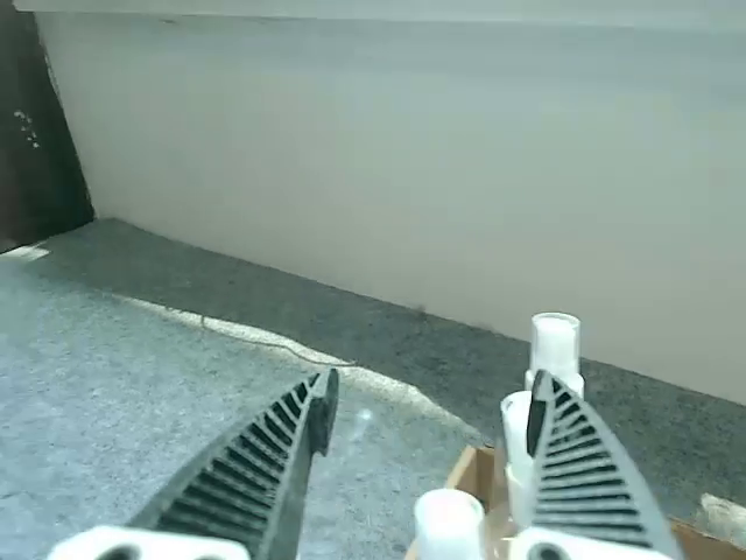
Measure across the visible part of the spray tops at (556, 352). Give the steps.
True size ≈ 1.9 cm
Endpoints: (530, 352), (579, 352)
Size in pixels = 579 − 530 = 49 px
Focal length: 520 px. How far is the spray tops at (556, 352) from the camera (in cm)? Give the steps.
Distance from the camera = focal length × true size ÷ size in pixels = 520 × 1.9 ÷ 49 = 20.2 cm
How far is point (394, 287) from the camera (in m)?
0.480
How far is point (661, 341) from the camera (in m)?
0.379
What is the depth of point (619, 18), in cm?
28.0
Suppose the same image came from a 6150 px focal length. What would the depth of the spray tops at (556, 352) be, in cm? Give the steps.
Distance from the camera = focal length × true size ÷ size in pixels = 6150 × 1.9 ÷ 49 = 238.5 cm
